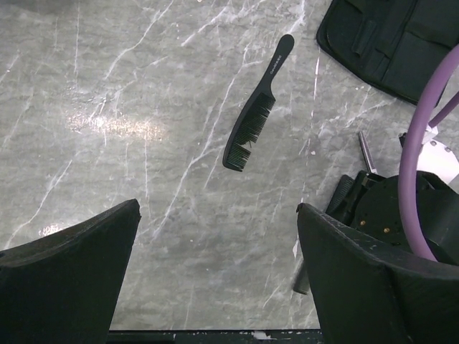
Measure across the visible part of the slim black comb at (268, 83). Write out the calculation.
Physical span ≈ 20.5 cm
Edges: (229, 167), (291, 36)
Span in the image = √((291 − 229)² + (167 − 36)²) = 145 px
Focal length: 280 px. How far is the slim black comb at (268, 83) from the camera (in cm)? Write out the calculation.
Depth = focal length × physical span / span in the image = 280 × 20.5 / 145 = 39.6 cm
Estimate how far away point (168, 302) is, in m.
0.358
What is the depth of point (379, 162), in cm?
43.0
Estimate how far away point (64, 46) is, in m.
0.326
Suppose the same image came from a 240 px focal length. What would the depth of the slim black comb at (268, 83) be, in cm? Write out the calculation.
Depth = focal length × physical span / span in the image = 240 × 20.5 / 145 = 33.9 cm
